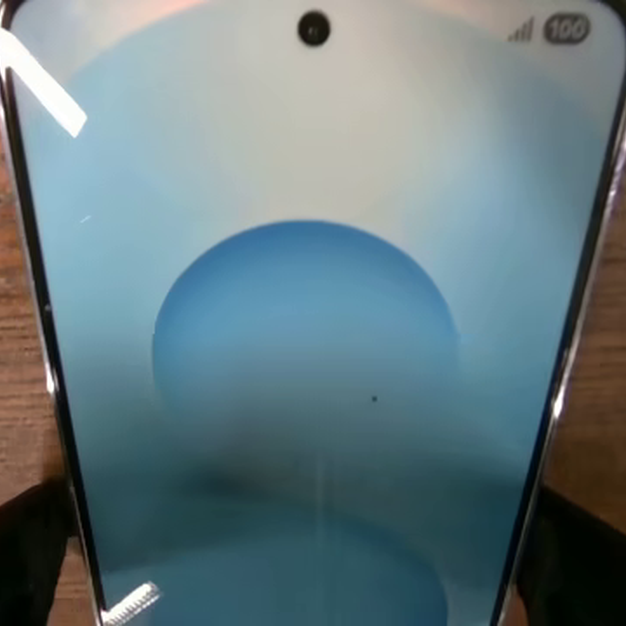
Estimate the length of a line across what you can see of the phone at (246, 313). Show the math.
Actual size ≈ 7.2 cm
Endpoints: (37, 313), (579, 313)
Size in the image = 579 - 37 = 542 px
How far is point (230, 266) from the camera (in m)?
0.070
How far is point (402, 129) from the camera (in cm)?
6.4
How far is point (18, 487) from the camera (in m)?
0.097
